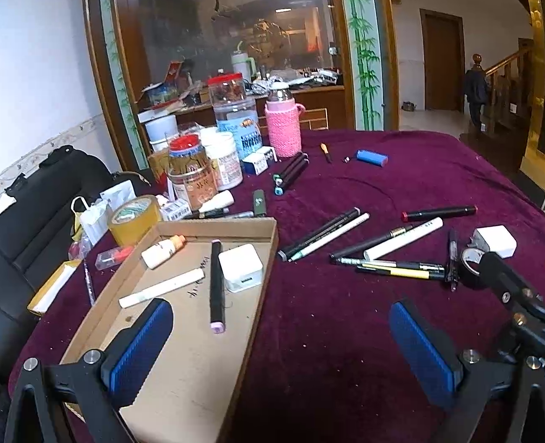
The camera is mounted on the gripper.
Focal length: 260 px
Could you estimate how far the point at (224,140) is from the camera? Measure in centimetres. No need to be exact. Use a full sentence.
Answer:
The distance from the camera to the point at (224,140) is 50 cm.
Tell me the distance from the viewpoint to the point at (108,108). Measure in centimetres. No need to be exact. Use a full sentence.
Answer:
The point at (108,108) has a depth from the camera of 134 cm.
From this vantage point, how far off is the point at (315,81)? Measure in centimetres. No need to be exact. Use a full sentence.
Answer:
The point at (315,81) lies at roughly 119 cm from the camera.
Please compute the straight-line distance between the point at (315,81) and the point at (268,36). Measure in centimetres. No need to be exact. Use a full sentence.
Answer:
The real-world distance between the point at (315,81) and the point at (268,36) is approximately 39 cm.
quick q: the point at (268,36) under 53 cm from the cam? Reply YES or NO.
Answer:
NO.
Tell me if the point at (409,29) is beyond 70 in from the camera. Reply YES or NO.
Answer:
YES.
